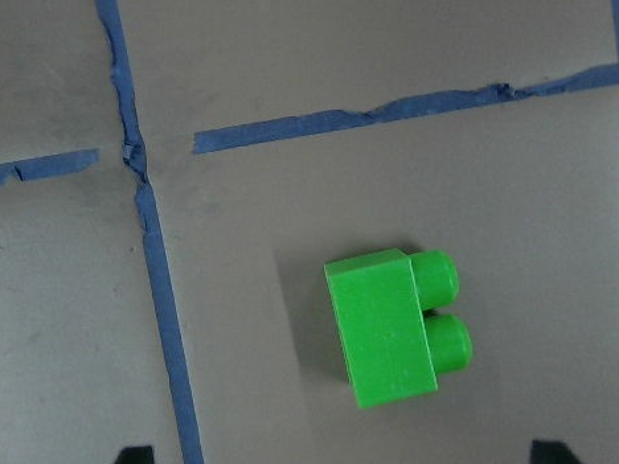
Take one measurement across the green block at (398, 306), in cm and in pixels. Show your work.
True size ≈ 6.7 cm
Endpoints: (385, 250), (419, 394)
Apparent size = √((419 - 385)² + (394 - 250)²) = 148 px
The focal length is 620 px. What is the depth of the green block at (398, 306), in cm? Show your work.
Depth = focal length × true size / apparent size = 620 × 6.7 / 148 = 28.1 cm
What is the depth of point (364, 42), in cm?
29.1
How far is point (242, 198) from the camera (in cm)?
30.0
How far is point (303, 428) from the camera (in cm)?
31.4
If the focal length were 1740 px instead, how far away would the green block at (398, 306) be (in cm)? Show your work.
Depth = focal length × true size / apparent size = 1740 × 6.7 / 148 = 78.8 cm
